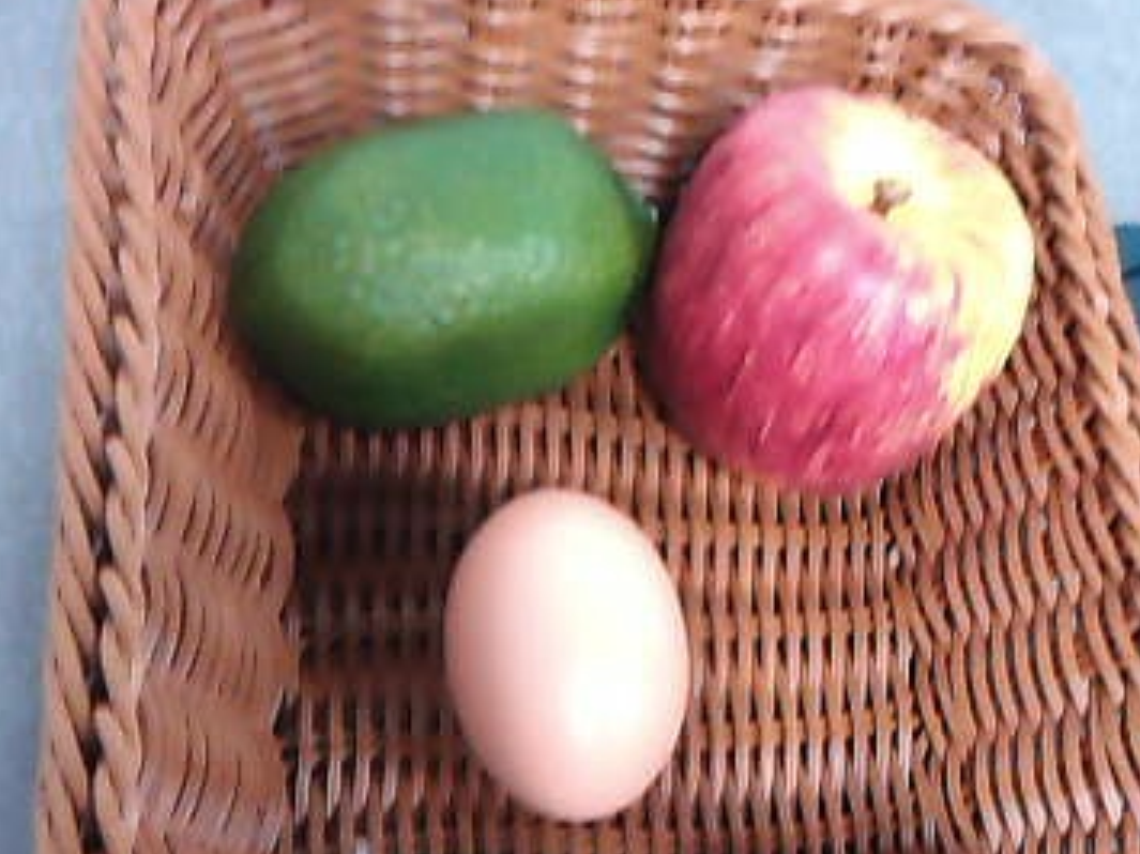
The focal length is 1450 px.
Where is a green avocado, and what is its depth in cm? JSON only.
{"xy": [444, 268], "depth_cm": 25.3}
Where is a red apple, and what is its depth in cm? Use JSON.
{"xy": [846, 274], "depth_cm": 25.7}
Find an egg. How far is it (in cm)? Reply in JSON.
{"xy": [566, 646], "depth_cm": 24.8}
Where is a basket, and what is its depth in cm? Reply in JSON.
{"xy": [958, 675], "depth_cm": 30.2}
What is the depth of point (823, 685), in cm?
30.4
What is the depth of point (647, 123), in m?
0.318
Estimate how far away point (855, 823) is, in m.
0.294
